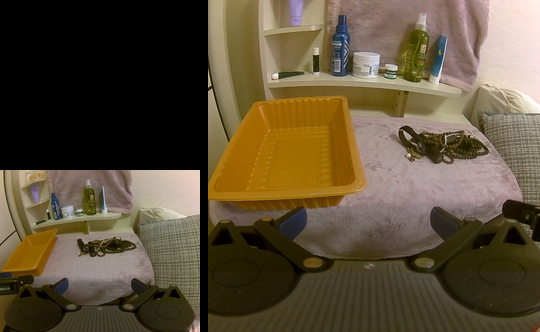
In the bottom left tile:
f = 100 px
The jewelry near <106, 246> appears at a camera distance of 35 centimetres.
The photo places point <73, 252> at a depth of 37 centimetres.
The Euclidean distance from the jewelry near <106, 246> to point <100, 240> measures 7 centimetres.
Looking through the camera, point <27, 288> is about 6 centimetres away.
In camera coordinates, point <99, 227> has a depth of 53 centimetres.
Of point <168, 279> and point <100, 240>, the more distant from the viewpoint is point <100, 240>.
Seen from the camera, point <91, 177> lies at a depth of 35 centimetres.
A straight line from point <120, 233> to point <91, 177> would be 31 centimetres long.
